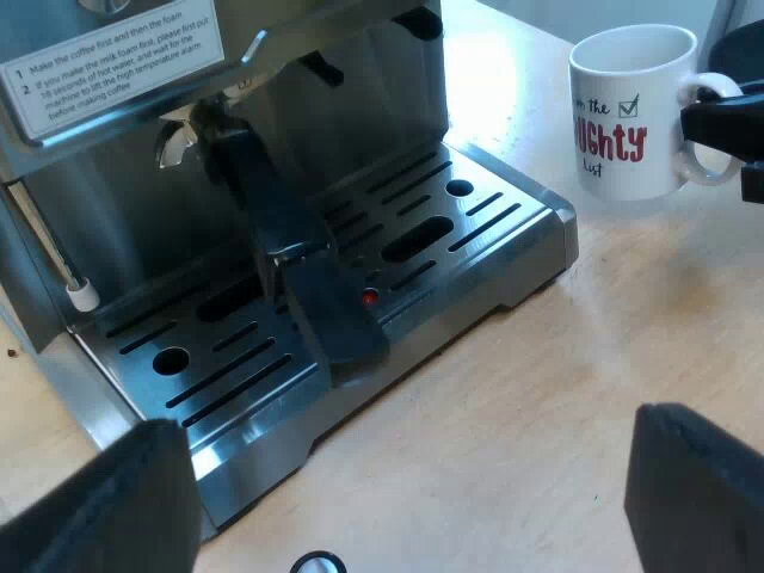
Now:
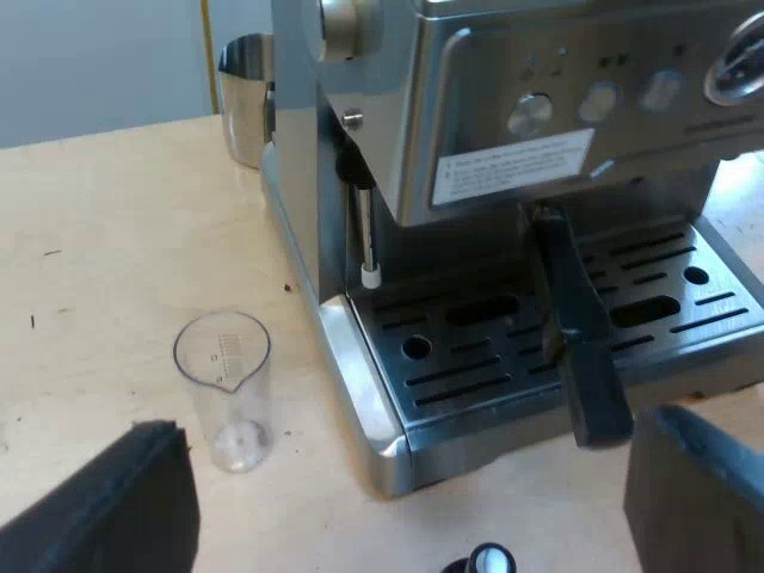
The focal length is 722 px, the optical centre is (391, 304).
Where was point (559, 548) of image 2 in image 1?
[409, 525]
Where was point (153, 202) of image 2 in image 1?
out of view
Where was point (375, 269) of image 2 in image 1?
[83, 285]
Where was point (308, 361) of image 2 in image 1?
[57, 428]
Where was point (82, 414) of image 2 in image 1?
out of view
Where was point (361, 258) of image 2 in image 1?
[62, 279]
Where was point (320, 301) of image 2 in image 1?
[37, 350]
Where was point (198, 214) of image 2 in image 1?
out of view
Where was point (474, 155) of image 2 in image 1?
[51, 51]
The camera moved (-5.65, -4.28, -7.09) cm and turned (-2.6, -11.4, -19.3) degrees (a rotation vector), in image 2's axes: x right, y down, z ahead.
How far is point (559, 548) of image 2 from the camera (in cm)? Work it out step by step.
Match in image 1: (409, 525)
Lens distortion: small
Corrected for the turn = (409, 525) rotated by (2.6, 11.4, 19.3) degrees = (482, 511)
Shift in x = 482 - 559 = -77 px
Pixels from centre = 482 - 391 = 91 px
Depth = (focal length * move right - pixels from centre * move ahead) / shift = (722 * (-5.65) - 91 * (-7.09)) / (-77) = (-4079.3 - (-645.19)) / (-77) = -3434.11 / (-77) = 44.6 cm
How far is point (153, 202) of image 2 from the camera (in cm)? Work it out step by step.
Match in image 1: out of view, so can't triangulate
Depth by eye ≈ 62.0 cm
